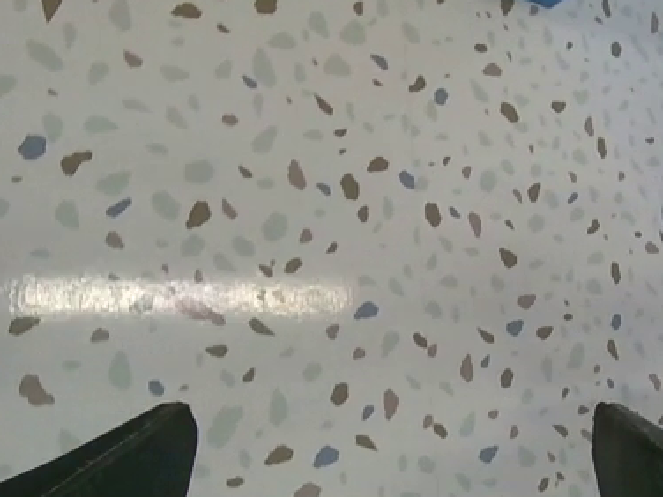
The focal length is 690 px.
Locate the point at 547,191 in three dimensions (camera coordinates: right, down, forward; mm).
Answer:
(187, -50, 581)

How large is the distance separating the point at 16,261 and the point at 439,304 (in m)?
0.275

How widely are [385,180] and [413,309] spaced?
96 mm

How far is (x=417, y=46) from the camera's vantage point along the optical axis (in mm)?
548

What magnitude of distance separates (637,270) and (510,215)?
0.519ft

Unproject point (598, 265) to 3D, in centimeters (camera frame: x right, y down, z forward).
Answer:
(23.9, 1.4, 59.2)

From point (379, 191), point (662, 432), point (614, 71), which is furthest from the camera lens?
point (614, 71)

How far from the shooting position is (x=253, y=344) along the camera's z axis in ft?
1.441

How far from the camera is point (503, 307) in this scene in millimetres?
534

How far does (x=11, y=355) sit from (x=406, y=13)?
1.214 feet

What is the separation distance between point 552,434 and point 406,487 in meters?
0.144

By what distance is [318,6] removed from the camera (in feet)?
1.687

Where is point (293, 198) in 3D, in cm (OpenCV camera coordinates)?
(-2.4, -3.3, 47.3)

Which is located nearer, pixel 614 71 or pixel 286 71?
pixel 286 71

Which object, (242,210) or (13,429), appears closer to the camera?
(13,429)

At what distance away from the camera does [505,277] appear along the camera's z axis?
54.1 cm

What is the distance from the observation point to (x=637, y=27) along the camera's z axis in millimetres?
686

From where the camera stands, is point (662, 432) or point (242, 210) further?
point (242, 210)

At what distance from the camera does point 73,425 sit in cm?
38.6

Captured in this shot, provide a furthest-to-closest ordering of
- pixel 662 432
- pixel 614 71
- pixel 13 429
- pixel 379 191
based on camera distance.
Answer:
pixel 614 71 → pixel 379 191 → pixel 13 429 → pixel 662 432

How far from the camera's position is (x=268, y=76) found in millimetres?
484

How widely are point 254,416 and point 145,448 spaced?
31.3 cm

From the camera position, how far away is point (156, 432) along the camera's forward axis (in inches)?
5.12
